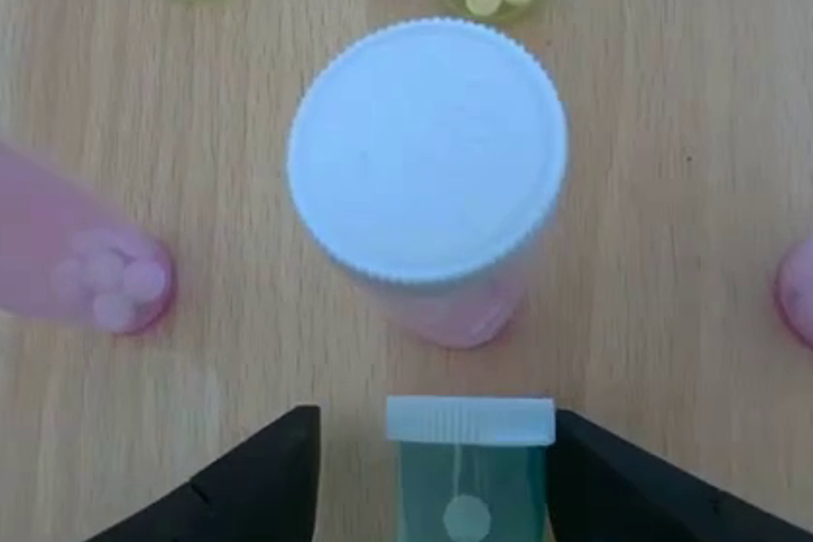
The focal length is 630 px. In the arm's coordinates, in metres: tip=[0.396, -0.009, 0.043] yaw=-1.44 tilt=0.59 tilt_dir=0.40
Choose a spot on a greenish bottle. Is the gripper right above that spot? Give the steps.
Greenish bottle: at (467, 539)
Where the gripper would land: (435, 440)
Gap right in the picture ~ 0.006 m
Gap up in the picture ~ -0.015 m
Picture right, in the arm's axes = (cos(yaw), sin(yaw)) = (cos(-1.44), sin(-1.44)) = (0.130, -0.991)
Picture up, in the arm's axes = (-sin(yaw), cos(yaw)) = (0.991, 0.130)
Move = gap right * picture right + gap up * picture up = 0.006 * (0.130, -0.991) + (-0.015) * (0.991, 0.130) = (-0.014, -0.008) m
Target = tip + move = (0.396, -0.009) + (-0.014, -0.008) = (0.382, -0.017) m
Distance to move = sqrt((-0.014)**2 + (-0.008)**2) = 0.016 m
Lined up (within 0.02 m)? 0.016 < 0.02, so yes
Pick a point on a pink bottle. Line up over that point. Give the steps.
Pink bottle: at (428, 171)
Where the gripper would land: (435, 440)
Gap right in the picture ~ 0.006 m
Gap up in the picture ~ 0.021 m
Picture right, in the arm's axes = (cos(yaw), sin(yaw)) = (cos(-1.44), sin(-1.44)) = (0.130, -0.991)
Picture up, in the arm's axes = (-sin(yaw), cos(yaw)) = (0.991, 0.130)
Move = gap right * picture right + gap up * picture up = 0.006 * (0.130, -0.991) + 0.021 * (0.991, 0.130) = (0.022, -0.003) m
Target = tip + move = (0.396, -0.009) + (0.022, -0.003) = (0.418, -0.012) m
Distance to move = sqrt(0.022**2 + (-0.003)**2) = 0.022 m
Lined up already (within 0.02 m)? 0.022 >= 0.02, so no
